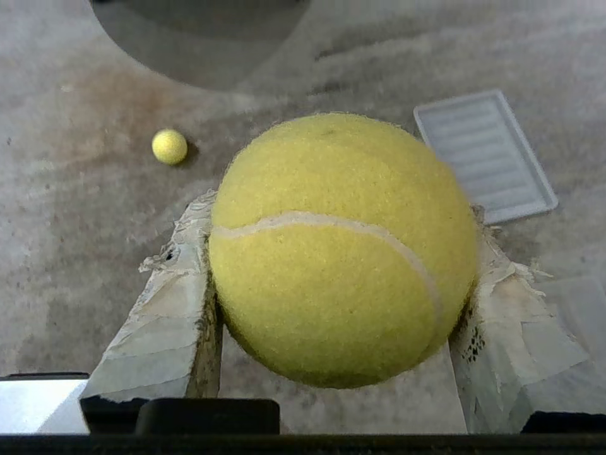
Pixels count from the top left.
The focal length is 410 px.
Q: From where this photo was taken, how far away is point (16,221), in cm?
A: Approximately 79.7 centimeters.
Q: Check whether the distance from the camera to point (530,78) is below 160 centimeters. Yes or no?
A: Yes
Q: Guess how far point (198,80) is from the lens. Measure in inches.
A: It's 35.5 inches away.
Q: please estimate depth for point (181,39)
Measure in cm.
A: I'd estimate 95.2 centimeters.
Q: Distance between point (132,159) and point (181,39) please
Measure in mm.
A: They're about 332 millimeters apart.
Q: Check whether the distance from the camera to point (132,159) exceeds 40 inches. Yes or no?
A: No
